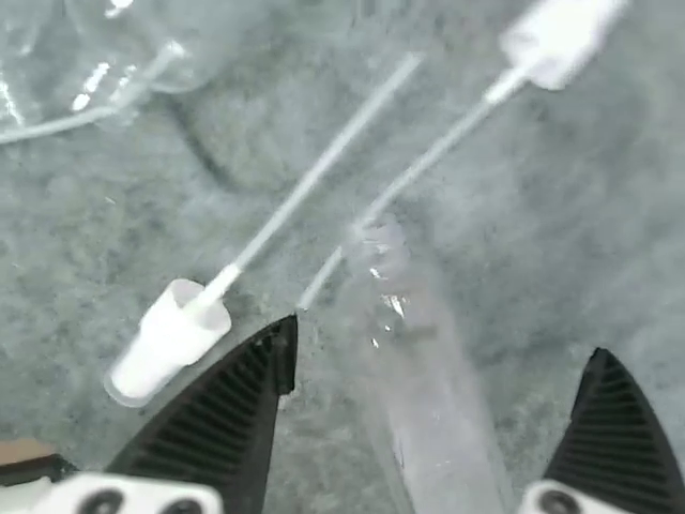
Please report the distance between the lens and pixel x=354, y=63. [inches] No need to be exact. 6 in
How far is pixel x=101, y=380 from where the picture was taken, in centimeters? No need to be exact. 17 cm
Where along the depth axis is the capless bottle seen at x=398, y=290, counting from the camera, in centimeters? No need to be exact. 18 cm
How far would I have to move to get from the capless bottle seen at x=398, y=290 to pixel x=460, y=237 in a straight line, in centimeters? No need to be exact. 3 cm
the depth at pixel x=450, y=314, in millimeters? 185 mm
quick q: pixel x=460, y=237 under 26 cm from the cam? yep
